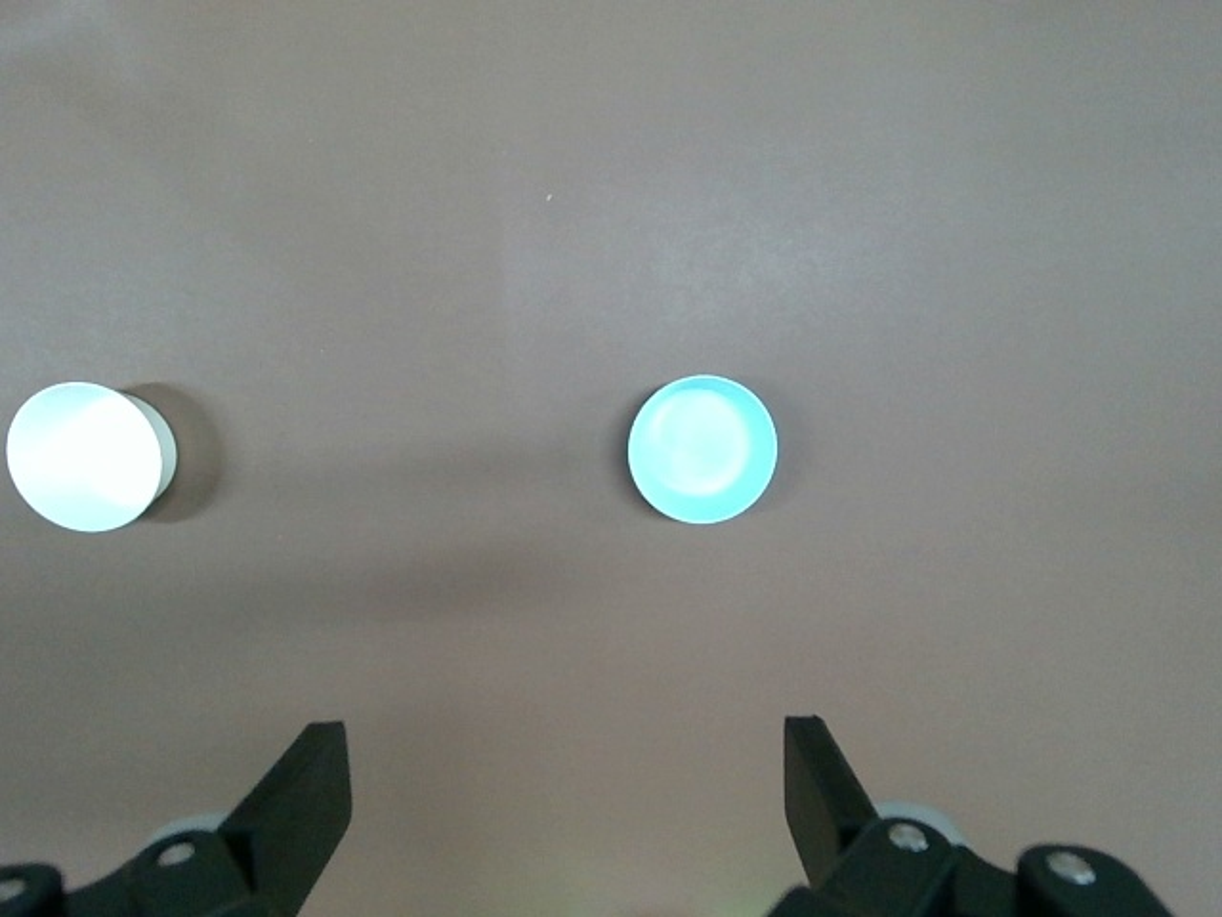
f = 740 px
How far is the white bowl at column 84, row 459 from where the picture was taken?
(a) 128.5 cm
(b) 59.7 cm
b
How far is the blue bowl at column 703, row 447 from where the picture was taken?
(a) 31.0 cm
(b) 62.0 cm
b
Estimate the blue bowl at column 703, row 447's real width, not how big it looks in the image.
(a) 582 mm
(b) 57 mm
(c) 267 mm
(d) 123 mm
d
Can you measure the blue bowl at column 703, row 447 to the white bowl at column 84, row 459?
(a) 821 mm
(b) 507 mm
b
